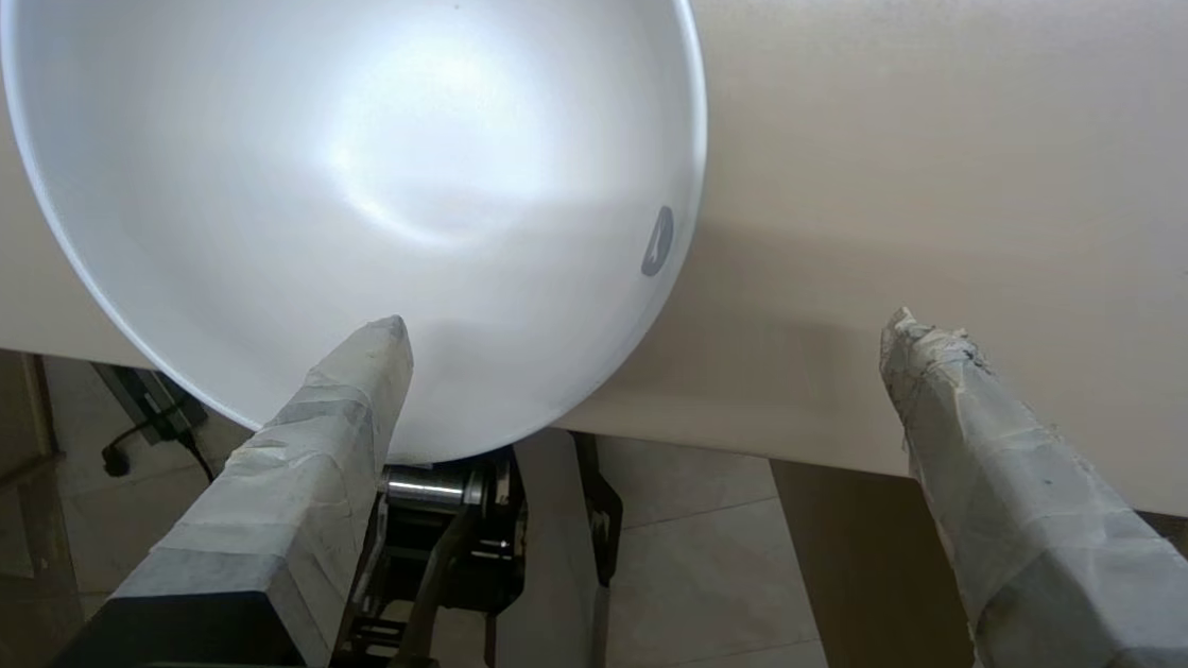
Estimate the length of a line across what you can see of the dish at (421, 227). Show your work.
True span ≈ 11.0 cm
Edge pixels: (51, 227), (693, 227)
Span in the image = 693 - 51 = 642 px
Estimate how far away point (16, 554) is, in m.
1.454
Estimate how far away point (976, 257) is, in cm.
16.9
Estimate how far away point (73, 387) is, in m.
1.290
